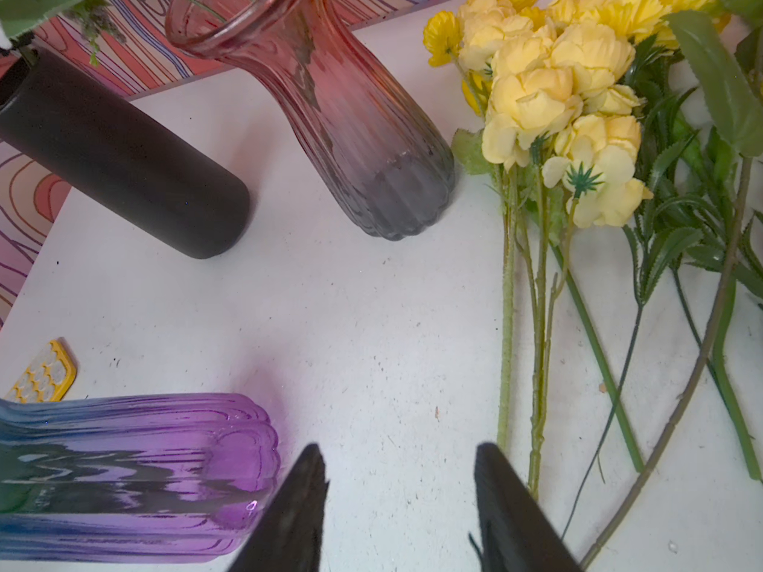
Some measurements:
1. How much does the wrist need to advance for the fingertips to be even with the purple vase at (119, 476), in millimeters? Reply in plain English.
85 millimetres forward.
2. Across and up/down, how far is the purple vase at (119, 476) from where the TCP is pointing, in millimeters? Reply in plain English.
Move 159 millimetres left and 130 millimetres down.
